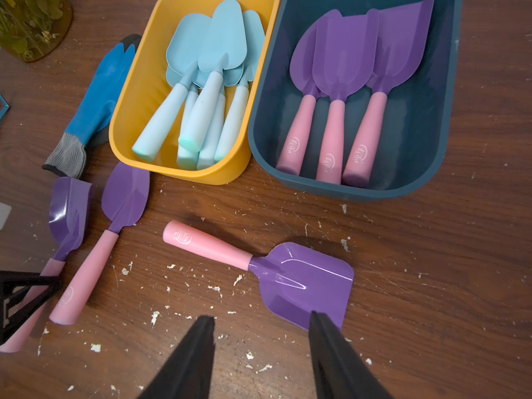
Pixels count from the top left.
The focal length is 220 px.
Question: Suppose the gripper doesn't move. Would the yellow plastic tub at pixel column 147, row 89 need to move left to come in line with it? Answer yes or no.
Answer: no

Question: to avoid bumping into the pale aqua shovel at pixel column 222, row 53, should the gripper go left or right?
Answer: right

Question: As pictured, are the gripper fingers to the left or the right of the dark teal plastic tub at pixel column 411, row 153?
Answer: left

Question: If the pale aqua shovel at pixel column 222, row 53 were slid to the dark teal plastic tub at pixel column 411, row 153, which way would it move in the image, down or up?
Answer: down

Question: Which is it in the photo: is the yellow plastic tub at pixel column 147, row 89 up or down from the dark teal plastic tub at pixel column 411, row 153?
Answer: up

